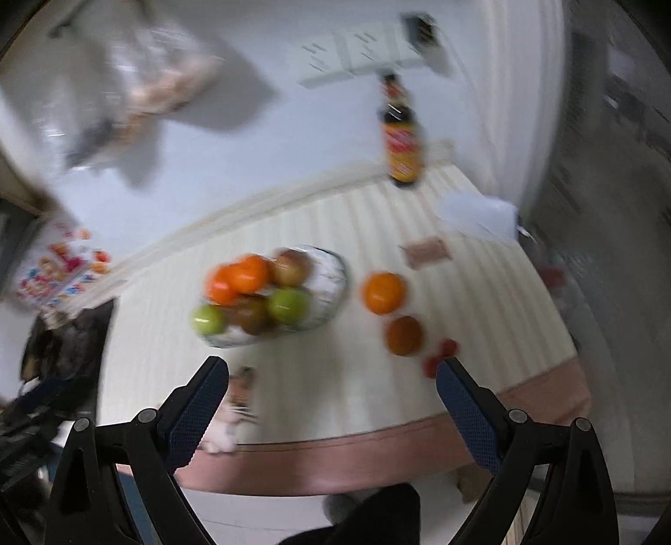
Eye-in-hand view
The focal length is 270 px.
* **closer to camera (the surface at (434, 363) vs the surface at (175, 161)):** The surface at (434, 363).
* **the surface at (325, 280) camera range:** 0.443 m.
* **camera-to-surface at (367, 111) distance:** 0.455 m.
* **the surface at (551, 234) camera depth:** 0.437 m.
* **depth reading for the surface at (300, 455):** 0.302 m.
